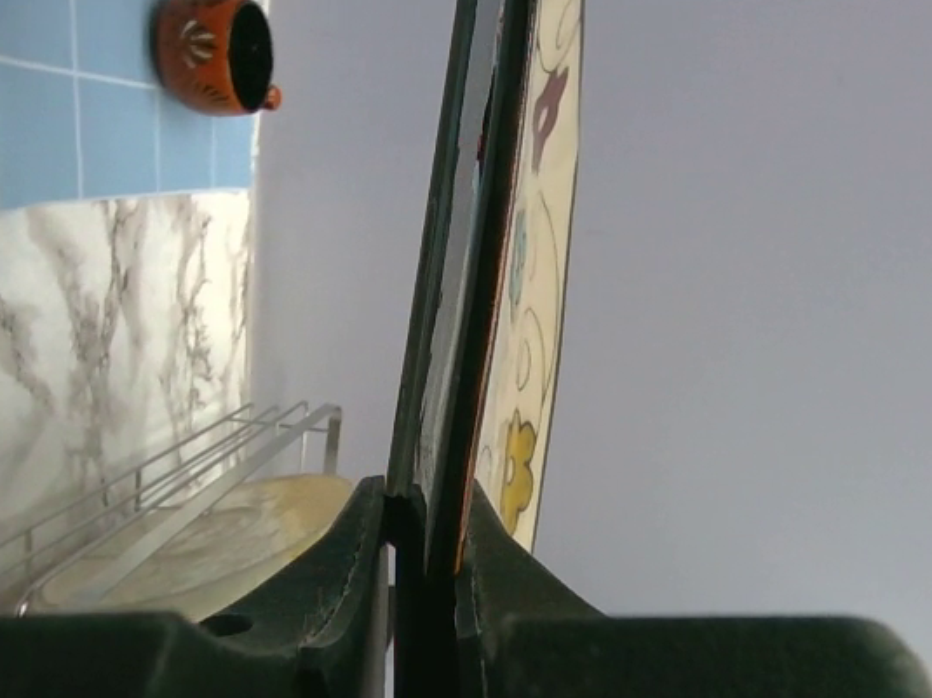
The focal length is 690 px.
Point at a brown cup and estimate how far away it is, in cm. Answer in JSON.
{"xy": [215, 60], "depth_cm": 43.9}
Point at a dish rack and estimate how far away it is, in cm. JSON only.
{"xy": [183, 481], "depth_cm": 60.9}
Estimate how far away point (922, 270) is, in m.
0.569
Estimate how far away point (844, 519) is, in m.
0.655
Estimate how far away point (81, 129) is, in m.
0.402
